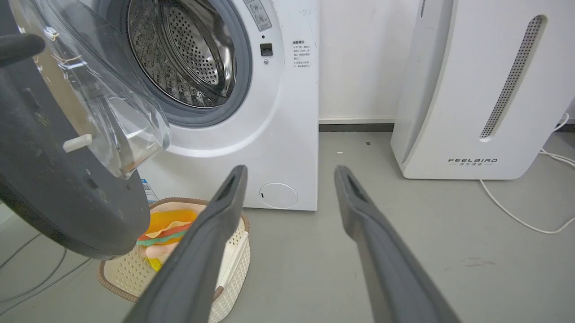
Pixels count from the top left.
[INFO] extra camera distance the spot at pixel (x=364, y=24) compared to the spot at pixel (x=46, y=295): 22.3 centimetres
[INFO] lens-to-spot at pixel (x=198, y=38) distance: 77.5 centimetres
[INFO] the spot at pixel (x=489, y=62) camera range: 48.6 centimetres
[INFO] the spot at pixel (x=194, y=229) z distance from camera: 7.4 centimetres
[INFO] depth of the spot at pixel (x=387, y=120): 98.3 centimetres
[INFO] camera depth of the spot at pixel (x=528, y=156): 62.7 centimetres
[INFO] spatial distance the spot at pixel (x=194, y=229) to the spot at pixel (x=46, y=295): 85.4 centimetres
